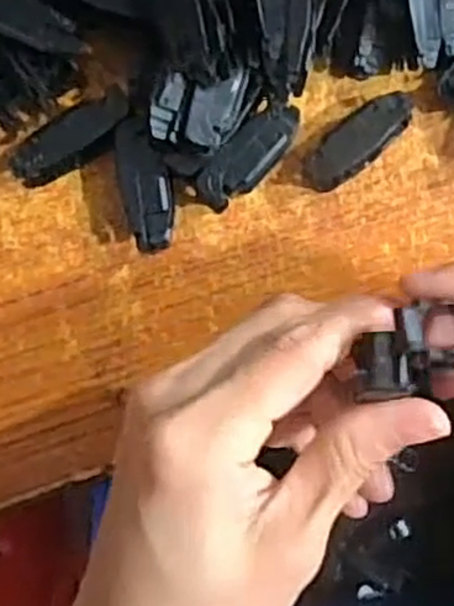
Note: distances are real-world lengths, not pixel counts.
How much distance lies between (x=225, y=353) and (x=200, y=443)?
1.22 inches

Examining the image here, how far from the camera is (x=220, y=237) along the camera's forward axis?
0.325 metres

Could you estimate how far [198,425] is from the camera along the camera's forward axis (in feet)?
0.710

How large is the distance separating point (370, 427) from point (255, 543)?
4.0 centimetres

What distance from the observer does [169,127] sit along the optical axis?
298mm

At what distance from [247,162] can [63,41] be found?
0.082 metres

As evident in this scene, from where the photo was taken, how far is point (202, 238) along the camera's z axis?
32.6 centimetres

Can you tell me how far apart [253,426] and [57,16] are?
174mm

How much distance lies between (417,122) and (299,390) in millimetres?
144

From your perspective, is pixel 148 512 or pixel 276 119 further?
pixel 276 119

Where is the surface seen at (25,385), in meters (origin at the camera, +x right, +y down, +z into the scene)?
(-0.071, 0.028, 0.326)

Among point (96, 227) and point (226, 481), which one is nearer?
point (226, 481)

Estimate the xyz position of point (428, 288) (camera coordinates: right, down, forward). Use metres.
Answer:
(0.054, -0.004, 0.222)

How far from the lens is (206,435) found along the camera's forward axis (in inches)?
8.46

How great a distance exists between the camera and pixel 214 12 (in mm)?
292

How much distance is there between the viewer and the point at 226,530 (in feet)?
0.721

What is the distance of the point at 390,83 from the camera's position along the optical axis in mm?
322

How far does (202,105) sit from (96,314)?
0.292 ft

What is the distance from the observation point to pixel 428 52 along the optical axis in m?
0.299

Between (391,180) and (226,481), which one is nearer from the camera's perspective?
(226,481)

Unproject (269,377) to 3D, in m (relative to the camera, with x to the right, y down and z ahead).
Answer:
(0.011, 0.018, 0.222)
